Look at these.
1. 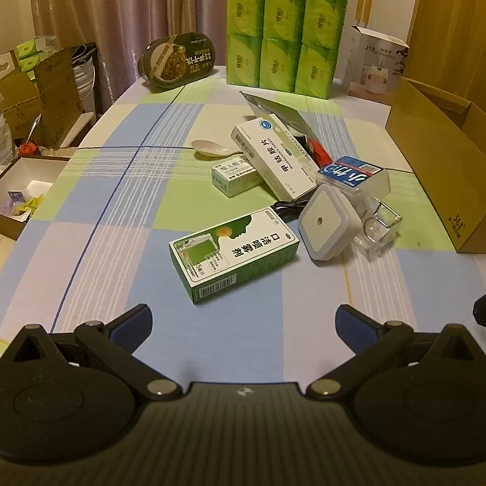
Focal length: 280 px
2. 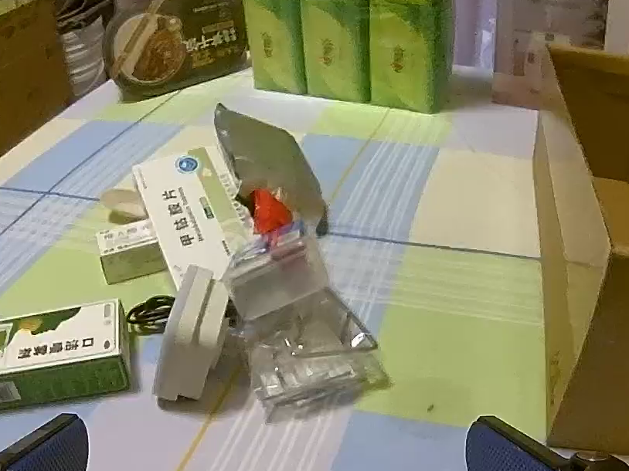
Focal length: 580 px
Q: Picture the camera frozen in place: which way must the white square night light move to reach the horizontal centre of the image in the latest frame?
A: Right
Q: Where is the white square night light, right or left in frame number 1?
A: Right
